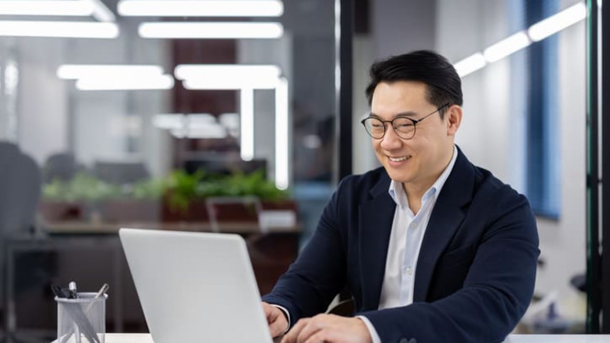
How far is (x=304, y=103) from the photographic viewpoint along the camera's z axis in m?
3.67

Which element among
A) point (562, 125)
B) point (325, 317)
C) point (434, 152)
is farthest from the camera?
point (562, 125)

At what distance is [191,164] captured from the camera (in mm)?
3713

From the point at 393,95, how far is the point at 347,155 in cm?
131

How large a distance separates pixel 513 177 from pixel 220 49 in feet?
4.99

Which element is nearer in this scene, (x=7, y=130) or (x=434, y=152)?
(x=434, y=152)

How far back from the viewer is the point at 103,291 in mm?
1629

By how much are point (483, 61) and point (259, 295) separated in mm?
2180

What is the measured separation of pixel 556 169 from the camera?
3275mm

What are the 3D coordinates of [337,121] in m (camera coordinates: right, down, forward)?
(0.14, -0.22, 3.29)

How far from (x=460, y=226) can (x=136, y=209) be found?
7.08 feet

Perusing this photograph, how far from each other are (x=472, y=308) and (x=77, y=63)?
2646 mm

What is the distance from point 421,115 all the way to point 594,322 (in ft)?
5.60

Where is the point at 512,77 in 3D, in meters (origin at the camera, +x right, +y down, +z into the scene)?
(0.92, -0.42, 3.30)

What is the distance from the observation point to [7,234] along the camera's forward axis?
12.0 feet

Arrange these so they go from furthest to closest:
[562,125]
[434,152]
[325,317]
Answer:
1. [562,125]
2. [434,152]
3. [325,317]

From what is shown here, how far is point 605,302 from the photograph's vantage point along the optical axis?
3074 millimetres

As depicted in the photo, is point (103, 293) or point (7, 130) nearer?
point (103, 293)

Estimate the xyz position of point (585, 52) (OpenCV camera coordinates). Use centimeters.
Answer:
(118, -50, 312)

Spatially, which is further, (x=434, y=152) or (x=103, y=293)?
(x=434, y=152)

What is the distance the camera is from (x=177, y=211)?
3691mm

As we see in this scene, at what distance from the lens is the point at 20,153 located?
3.64m

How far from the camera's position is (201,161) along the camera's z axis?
372 centimetres
